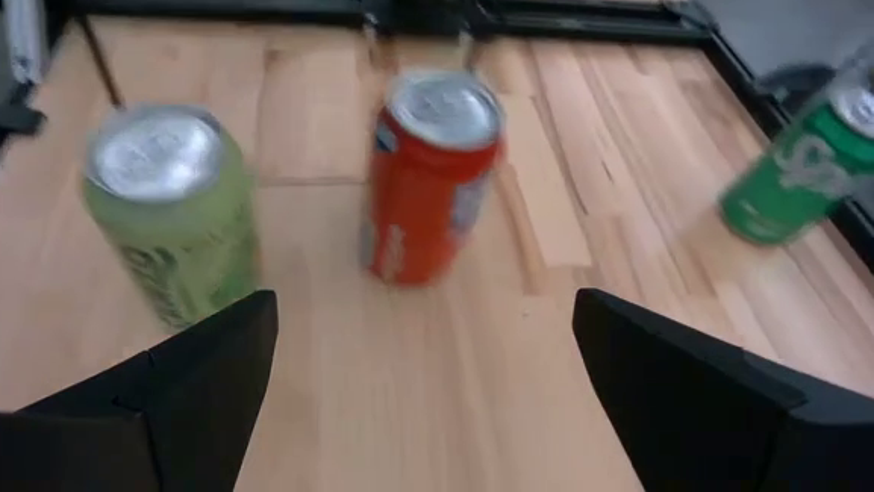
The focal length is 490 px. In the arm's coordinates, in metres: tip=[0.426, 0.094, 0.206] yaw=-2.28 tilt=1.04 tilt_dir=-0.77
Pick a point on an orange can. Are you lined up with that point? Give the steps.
Orange can: at (429, 176)
Going straight down, the gripper lands at: (374, 474)
Offset right in the image: about 0.015 m
Offset up in the image: about 0.101 m
Image right, in the arm's axes = (cos(yaw), sin(yaw)) = (cos(-2.28), sin(-2.28)) = (-0.651, -0.759)
Image up, in the arm's axes = (-sin(yaw), cos(yaw)) = (0.759, -0.651)
Move = offset right * image right + offset up * image up = 0.015 * (-0.651, -0.759) + 0.101 * (0.759, -0.651) = (0.067, -0.077) m
New position = tip + move = (0.426, 0.094) + (0.067, -0.077) = (0.493, 0.017) m
Distance to move = sqrt(0.067^2 + (-0.077)^2) = 0.102 m
Lined up (within 0.02 m)? 0.102 >= 0.02, so no
